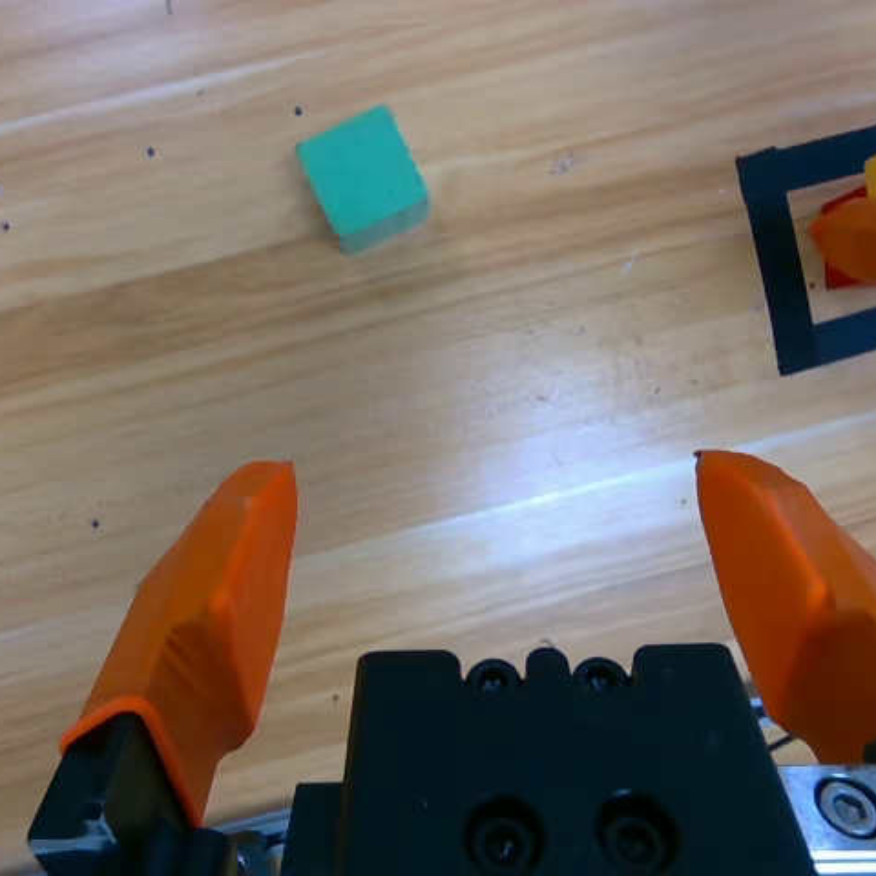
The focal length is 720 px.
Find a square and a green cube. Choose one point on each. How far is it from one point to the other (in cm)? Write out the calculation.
Square: at (785, 274), depth ~ 33.3 cm
Green cube: at (362, 174), depth ~ 27.9 cm
Offset across the image ~ 19.2 cm
Depth offset = 33.3 - 27.9 = 5.4 cm
Straight-line distance = sqrt(offset across the image**2 + depth offset**2) = sqrt(19.2**2 + 5.4**2) = 19.9 cm
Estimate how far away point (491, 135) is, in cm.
32.1
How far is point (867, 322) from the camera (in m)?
0.337
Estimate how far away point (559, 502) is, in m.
0.335
